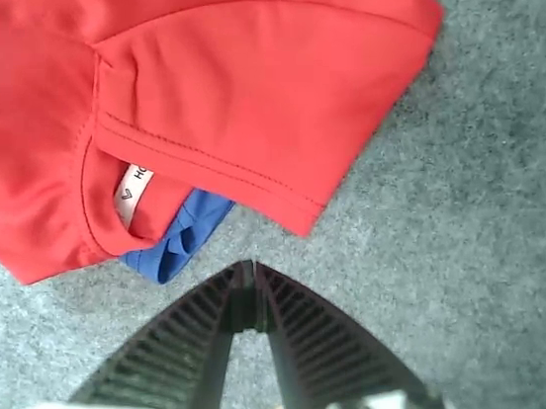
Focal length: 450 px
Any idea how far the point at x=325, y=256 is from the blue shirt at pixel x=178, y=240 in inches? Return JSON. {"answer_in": 2.7}
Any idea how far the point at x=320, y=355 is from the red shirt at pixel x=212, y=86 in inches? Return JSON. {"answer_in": 4.5}
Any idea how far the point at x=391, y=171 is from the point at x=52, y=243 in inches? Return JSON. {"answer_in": 5.8}
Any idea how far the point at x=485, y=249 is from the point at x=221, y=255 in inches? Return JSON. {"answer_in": 4.9}
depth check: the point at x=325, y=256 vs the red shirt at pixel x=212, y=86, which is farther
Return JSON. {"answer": "point at x=325, y=256"}
